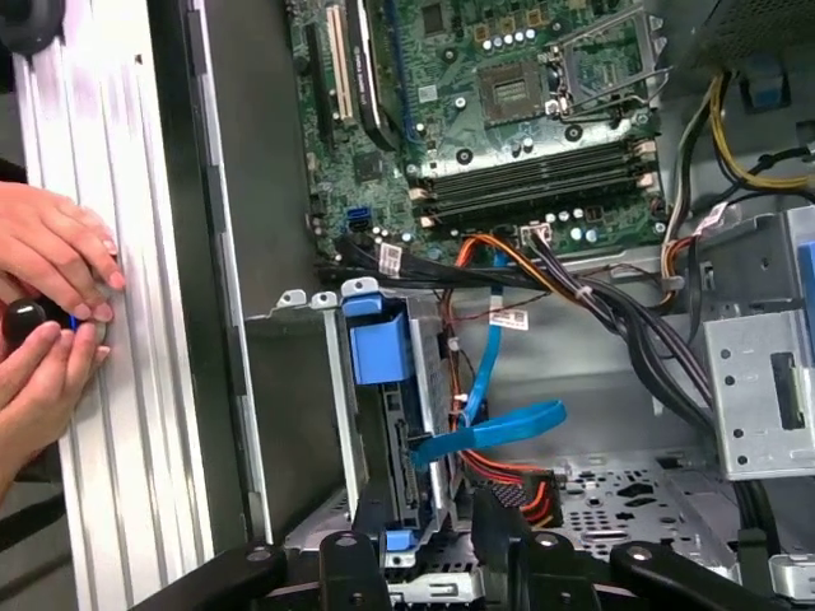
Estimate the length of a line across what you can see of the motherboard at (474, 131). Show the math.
True span ≈ 25.4 cm
Edge pixels: (303, 131), (657, 131)
Span in pixels = 657 − 303 = 354 px
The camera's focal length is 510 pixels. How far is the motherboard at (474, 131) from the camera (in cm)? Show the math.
Distance = focal length × true span / span in pixels = 510 × 25.4 / 354 = 36.6 cm
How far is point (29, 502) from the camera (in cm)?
87.1
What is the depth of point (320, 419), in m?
0.353
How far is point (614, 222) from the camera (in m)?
0.336
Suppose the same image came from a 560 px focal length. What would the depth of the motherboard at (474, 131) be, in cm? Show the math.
Distance = focal length × true span / span in pixels = 560 × 25.4 / 354 = 40.2 cm
